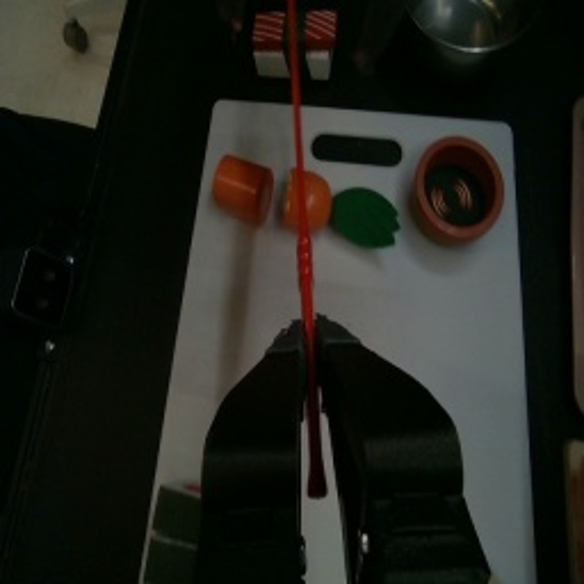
the surface at column 407, row 343 z distance from camera (centimetres):
28
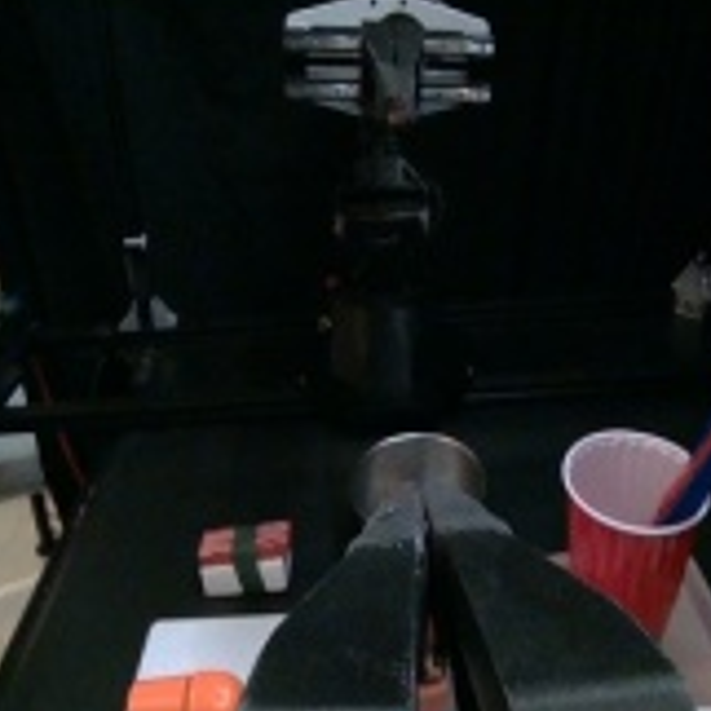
the carrot @ column 196, row 699 z distance from camera (centimetres):
45
